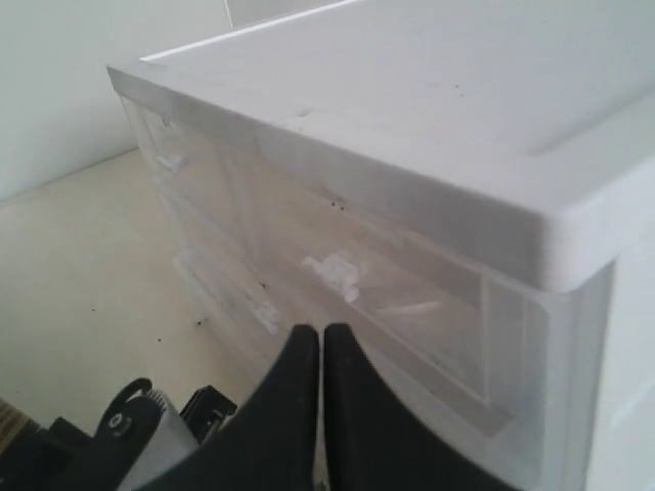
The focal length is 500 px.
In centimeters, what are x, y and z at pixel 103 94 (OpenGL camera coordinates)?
(-36.8, 21.3, -84.0)

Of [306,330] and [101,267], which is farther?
[101,267]

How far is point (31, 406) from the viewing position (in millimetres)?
380

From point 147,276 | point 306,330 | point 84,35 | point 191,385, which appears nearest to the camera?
point 306,330

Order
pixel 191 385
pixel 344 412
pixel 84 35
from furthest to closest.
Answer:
pixel 84 35 > pixel 191 385 > pixel 344 412

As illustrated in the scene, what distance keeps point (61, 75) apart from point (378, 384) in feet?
2.803

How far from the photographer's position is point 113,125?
0.862 metres

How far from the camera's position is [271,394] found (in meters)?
0.084

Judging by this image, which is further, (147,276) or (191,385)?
(147,276)

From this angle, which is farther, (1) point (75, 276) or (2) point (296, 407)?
(1) point (75, 276)

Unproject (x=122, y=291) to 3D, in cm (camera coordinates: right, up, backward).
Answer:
(-20.0, -6.6, -49.8)

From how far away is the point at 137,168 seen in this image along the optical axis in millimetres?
810

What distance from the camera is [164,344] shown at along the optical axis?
1.370 ft

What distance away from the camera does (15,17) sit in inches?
28.65

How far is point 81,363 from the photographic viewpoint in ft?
1.359

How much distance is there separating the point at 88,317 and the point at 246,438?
0.451 meters

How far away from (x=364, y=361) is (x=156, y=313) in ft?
1.304

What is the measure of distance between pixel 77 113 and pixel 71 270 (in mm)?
372

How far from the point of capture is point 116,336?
437 mm

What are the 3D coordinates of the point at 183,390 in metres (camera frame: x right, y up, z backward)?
(-0.104, -0.121, -0.368)

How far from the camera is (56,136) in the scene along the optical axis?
0.797 metres

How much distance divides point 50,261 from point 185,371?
28.7 cm
